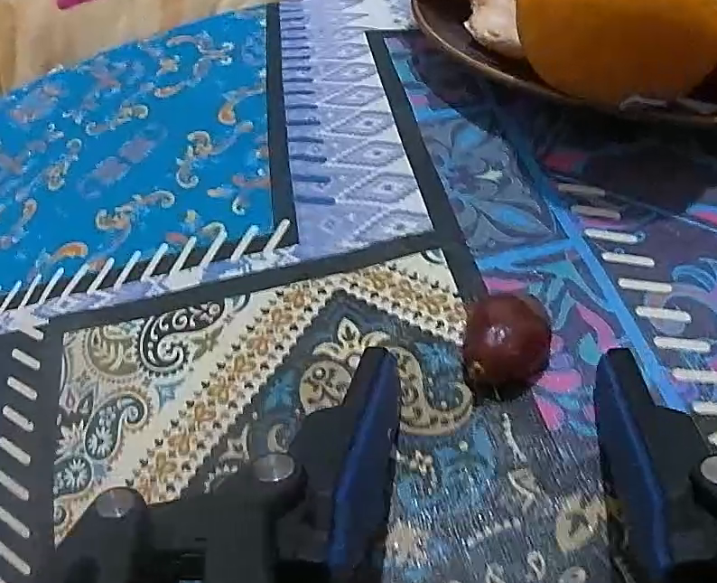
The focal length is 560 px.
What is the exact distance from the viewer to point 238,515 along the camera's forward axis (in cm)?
7.4

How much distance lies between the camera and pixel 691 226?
14.3 cm

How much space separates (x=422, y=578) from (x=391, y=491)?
0.067 feet

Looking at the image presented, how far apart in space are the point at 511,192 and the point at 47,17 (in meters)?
0.495

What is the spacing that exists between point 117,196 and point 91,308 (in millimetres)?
49

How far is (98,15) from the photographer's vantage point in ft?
1.351

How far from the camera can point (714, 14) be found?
0.116 metres

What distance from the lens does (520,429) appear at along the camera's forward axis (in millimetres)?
117

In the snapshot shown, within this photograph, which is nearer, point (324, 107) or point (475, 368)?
point (475, 368)

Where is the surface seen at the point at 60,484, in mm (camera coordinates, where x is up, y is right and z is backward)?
(-50, -80, -123)

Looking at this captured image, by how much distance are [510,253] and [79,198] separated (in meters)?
0.156

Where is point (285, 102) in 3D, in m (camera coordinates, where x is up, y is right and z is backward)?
(0.071, -0.030, -0.206)

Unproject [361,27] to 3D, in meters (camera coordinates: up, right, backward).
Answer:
(0.119, -0.003, -0.235)

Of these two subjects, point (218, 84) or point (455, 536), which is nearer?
point (455, 536)

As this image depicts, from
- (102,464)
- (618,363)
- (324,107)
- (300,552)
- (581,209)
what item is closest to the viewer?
(300,552)

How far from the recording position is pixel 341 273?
0.153 meters

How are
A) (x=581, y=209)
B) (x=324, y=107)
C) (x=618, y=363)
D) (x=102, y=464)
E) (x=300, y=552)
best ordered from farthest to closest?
(x=324, y=107), (x=581, y=209), (x=102, y=464), (x=618, y=363), (x=300, y=552)

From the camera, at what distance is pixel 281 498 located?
0.253 ft

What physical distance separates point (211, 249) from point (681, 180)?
0.150 metres

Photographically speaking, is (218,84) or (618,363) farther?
(218,84)

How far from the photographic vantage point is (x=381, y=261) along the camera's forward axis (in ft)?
0.501

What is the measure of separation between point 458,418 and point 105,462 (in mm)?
89

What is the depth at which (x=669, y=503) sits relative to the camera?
6.6cm
